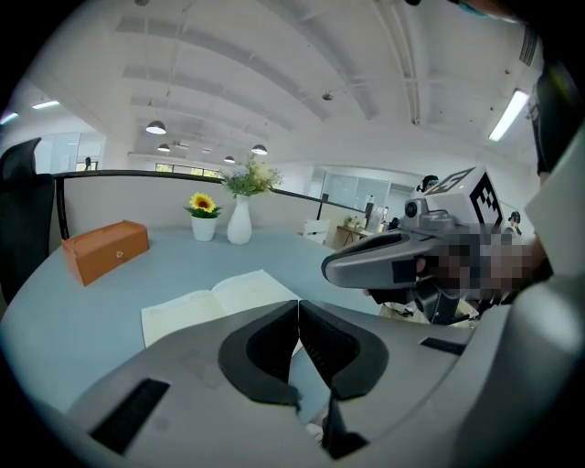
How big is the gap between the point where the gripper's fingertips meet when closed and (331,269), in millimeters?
32

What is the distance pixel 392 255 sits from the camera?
9.2 cm

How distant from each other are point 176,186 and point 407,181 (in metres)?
4.736

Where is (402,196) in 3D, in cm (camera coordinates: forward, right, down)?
(365.2, 337.9, -118.2)

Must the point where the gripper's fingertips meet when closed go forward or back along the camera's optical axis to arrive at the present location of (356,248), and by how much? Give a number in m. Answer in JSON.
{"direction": "forward", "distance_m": 0.024}

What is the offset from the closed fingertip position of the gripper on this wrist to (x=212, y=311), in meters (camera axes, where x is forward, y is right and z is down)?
(0.109, -0.166, 0.095)

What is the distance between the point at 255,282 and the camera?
321mm

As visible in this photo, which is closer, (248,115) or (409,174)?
(409,174)

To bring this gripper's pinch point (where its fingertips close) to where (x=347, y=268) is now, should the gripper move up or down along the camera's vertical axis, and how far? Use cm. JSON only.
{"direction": "up", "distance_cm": 2.5}

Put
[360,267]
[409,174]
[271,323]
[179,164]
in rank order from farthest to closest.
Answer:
[179,164] → [409,174] → [360,267] → [271,323]

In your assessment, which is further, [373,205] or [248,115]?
[248,115]

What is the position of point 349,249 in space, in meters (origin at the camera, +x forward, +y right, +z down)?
(0.133, 0.054, 0.016)

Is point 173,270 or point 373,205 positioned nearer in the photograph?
point 173,270

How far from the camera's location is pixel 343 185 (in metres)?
4.561

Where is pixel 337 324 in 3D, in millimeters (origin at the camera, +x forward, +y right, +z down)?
(65, 23, 50)

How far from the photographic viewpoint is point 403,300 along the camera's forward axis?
13.1 cm

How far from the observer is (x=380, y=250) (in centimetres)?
10.4

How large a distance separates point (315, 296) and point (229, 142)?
6.615 meters

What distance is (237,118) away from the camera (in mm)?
3582

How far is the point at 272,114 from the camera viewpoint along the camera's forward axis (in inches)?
139.10

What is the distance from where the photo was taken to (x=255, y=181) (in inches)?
19.43

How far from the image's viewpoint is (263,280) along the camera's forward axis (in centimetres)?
34.1

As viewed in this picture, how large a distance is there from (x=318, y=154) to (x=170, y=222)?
4318mm

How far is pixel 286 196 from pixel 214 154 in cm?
626.8

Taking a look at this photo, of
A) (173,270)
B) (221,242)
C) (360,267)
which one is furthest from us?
(221,242)

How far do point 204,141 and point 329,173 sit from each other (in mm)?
5232

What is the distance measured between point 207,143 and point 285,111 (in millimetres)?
3611
